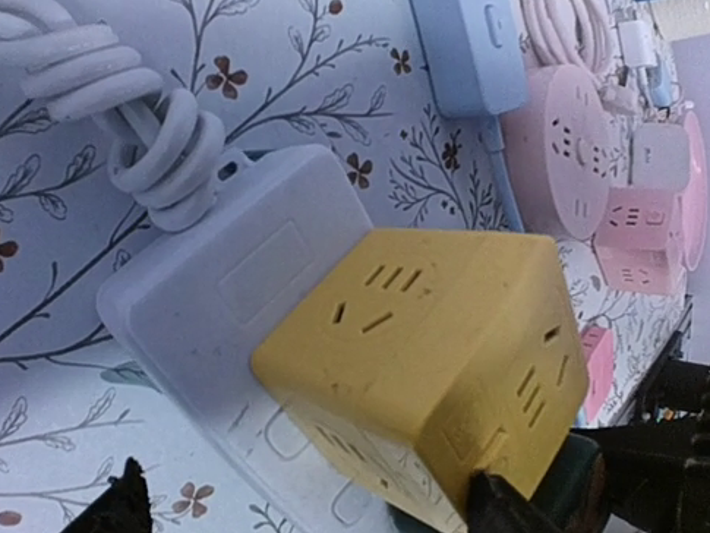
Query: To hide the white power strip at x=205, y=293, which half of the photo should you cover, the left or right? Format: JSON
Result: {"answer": "left"}
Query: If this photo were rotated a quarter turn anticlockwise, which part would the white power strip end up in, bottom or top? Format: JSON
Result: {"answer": "bottom"}
